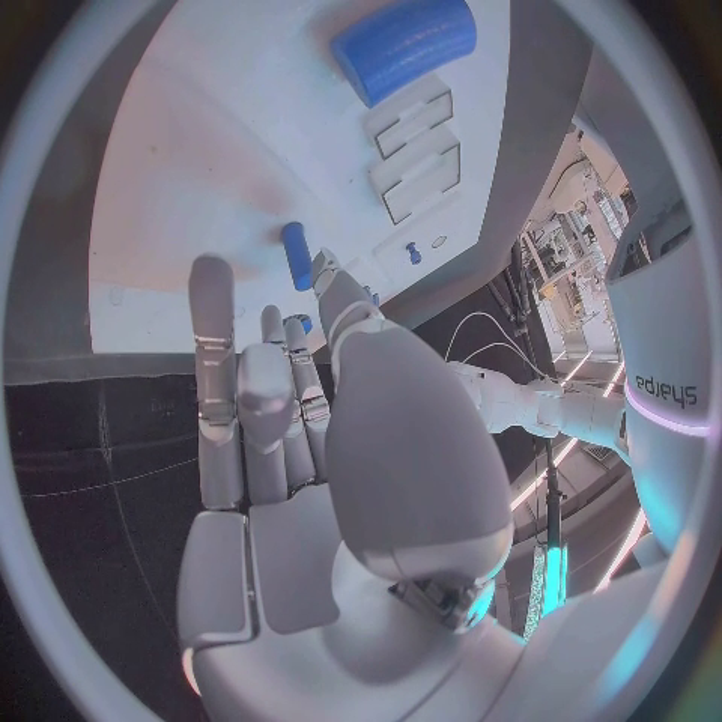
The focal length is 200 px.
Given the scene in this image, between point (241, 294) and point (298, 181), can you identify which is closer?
point (298, 181)

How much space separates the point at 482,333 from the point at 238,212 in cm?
78.9

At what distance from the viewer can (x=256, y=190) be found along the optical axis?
10.1 cm

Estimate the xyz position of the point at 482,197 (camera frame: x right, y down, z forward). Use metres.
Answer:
(0.156, -0.158, 0.187)

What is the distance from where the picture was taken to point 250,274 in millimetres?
161

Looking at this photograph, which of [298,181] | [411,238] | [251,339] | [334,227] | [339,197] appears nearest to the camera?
[298,181]

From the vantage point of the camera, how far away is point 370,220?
0.555 feet

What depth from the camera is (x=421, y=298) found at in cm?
44.9

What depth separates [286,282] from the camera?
196 millimetres

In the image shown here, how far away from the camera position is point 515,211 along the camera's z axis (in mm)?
240

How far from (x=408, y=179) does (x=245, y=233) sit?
4.77 inches

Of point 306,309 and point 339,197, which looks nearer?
point 339,197

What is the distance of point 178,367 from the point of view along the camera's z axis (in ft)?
0.751

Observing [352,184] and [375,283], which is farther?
[375,283]

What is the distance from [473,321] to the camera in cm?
67.1

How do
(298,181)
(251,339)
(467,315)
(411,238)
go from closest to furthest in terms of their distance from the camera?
(298,181) < (411,238) < (251,339) < (467,315)

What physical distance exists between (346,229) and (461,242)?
0.695ft

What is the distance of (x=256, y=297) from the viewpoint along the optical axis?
0.191 metres

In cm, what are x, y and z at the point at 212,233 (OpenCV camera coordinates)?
(-9.6, -6.9, 10.8)

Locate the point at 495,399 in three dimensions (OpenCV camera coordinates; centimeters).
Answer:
(28.4, 6.3, 34.5)

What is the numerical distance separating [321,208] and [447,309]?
665mm

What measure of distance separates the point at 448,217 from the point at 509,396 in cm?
33.2

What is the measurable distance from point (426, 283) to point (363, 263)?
0.205 metres
